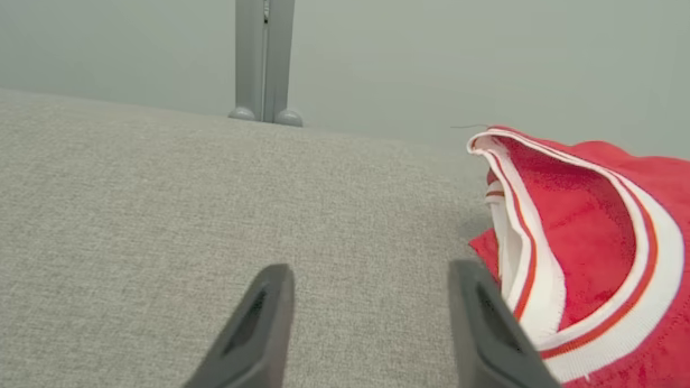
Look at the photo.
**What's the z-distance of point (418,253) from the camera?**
around 30.3 cm

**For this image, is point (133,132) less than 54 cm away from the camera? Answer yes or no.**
yes

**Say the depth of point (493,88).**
around 66.4 cm

